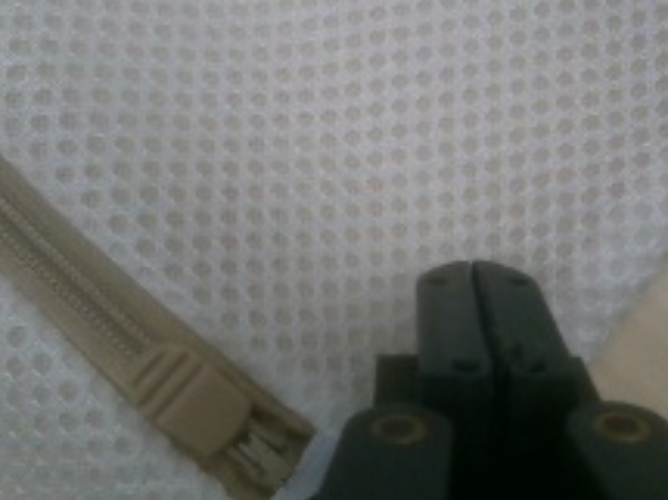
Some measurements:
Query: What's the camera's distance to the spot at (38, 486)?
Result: Measured from the camera, the spot at (38, 486) is 11.2 cm away.
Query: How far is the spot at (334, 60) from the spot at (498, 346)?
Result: As the crow flies, the spot at (334, 60) to the spot at (498, 346) is 6.6 cm.
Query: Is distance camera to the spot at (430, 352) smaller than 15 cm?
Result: yes
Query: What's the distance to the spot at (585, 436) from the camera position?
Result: Along the camera's viewing axis, the spot at (585, 436) is 6.2 cm out.
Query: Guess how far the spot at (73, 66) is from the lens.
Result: Seen from the camera, the spot at (73, 66) lies at a depth of 12.2 cm.
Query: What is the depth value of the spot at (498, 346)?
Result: The distance between the lens and the spot at (498, 346) is 7.3 cm.
